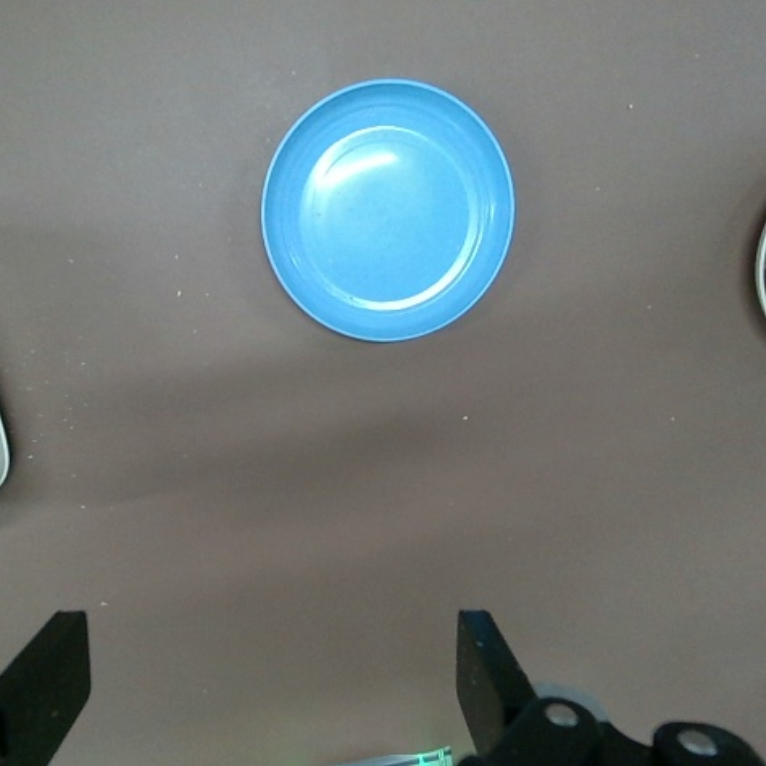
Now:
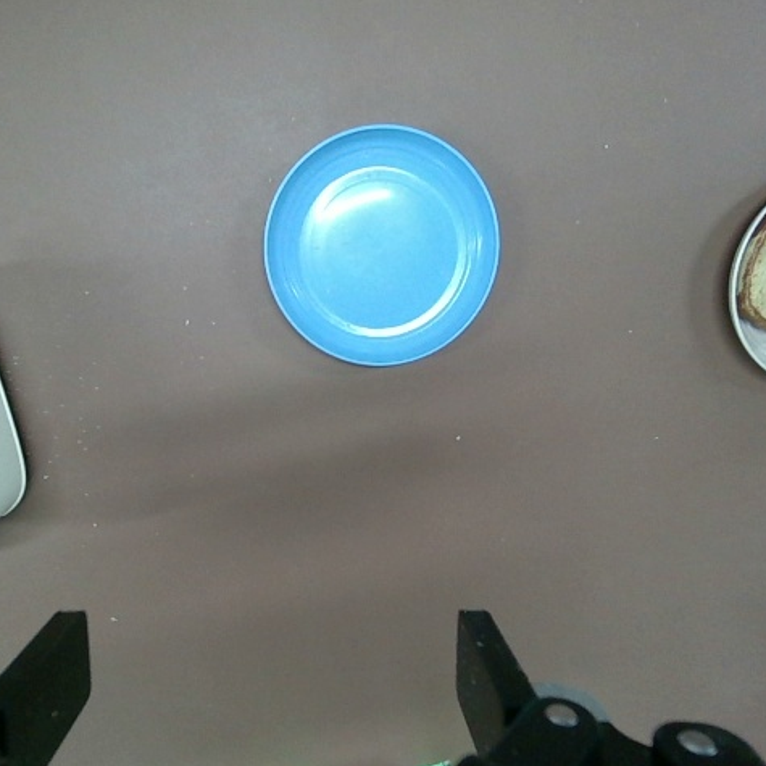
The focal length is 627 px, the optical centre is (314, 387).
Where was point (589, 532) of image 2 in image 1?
[599, 517]
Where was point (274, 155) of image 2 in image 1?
[273, 112]
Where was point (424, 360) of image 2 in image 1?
[431, 335]
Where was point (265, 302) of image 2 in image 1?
[262, 272]
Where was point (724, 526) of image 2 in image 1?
[740, 510]
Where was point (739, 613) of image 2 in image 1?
[751, 599]
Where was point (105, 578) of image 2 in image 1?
[95, 561]
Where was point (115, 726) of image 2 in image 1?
[106, 711]
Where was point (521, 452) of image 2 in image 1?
[531, 433]
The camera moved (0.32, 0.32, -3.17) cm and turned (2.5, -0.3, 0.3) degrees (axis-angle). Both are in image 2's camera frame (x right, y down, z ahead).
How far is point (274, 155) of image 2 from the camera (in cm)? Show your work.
Same point in image 1: (273, 112)
Lens distortion: small
Corrected for the turn = (273, 112) rotated by (-2.5, 0.3, -0.3) degrees = (276, 144)
Shift in y = 144 - 155 = -11 px
Pixels from centre = 144 - 387 = -243 px
Depth = (focal length * move down - pixels from centre * move ahead) / shift = (627 * 0.32 - (-243) * (-3.17)) / (-11) = (200.64 - 770.31) / (-11) = -569.67 / (-11) = 51.8 cm
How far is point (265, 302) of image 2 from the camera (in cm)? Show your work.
Same point in image 1: (262, 272)
Lens distortion: small
Corrected for the turn = (262, 272) rotated by (-2.5, 0.3, -0.3) degrees = (265, 300)
Shift in y = 300 - 302 = -2 px, too small to triangulate
Depth: about 55.1 cm
